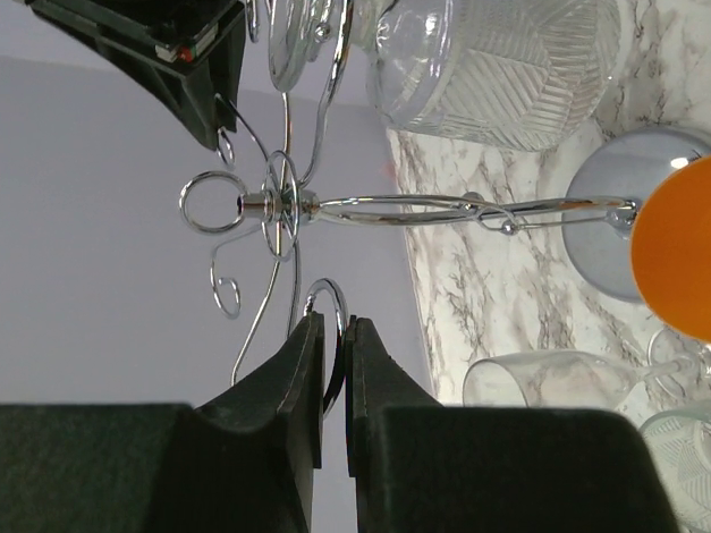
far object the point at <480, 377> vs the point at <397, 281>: The point at <397, 281>
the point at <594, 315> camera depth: 42.0 centimeters
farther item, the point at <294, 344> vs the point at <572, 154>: The point at <572, 154>
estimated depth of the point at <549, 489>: 3.0 centimeters
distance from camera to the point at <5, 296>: 48.6 centimeters
